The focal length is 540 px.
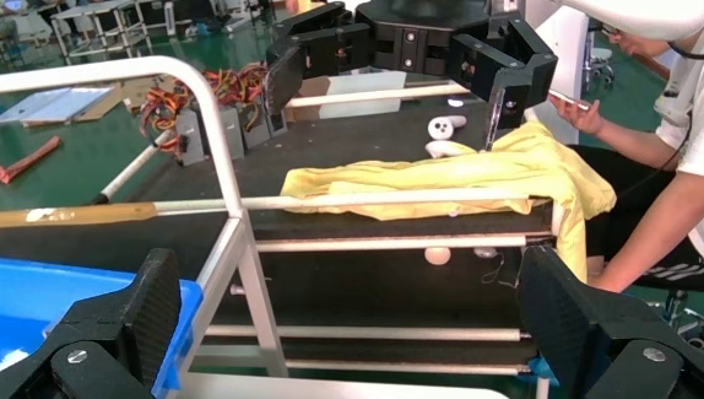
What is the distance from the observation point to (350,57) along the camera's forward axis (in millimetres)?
321

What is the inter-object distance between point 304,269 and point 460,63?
1367 mm

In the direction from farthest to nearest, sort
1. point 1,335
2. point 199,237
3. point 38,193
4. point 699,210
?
point 38,193, point 699,210, point 199,237, point 1,335

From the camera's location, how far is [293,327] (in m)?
1.50

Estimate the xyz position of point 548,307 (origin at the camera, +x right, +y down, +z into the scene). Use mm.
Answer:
(51, 28, 141)

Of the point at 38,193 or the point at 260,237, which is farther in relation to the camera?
the point at 38,193

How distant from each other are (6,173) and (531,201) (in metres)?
3.48

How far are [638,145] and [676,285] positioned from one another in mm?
354

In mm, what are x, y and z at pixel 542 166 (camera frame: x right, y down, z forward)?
(398, -67, 1155)

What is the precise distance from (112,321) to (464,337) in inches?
52.74

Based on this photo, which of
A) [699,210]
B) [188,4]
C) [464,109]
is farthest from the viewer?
[188,4]

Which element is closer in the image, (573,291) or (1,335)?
(573,291)

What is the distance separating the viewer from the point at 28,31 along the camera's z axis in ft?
18.73

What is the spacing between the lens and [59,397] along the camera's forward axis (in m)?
0.10

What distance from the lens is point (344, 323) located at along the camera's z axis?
1502mm

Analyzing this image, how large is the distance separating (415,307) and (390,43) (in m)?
1.28

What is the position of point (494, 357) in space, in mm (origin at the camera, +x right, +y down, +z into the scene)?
(360, 403, 1351)

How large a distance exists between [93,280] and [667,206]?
1154 mm

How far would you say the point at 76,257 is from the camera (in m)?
0.73

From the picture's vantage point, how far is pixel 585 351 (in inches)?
4.80

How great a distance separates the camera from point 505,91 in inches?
10.38

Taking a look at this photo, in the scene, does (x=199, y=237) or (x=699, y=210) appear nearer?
(x=199, y=237)

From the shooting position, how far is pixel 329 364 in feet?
4.58
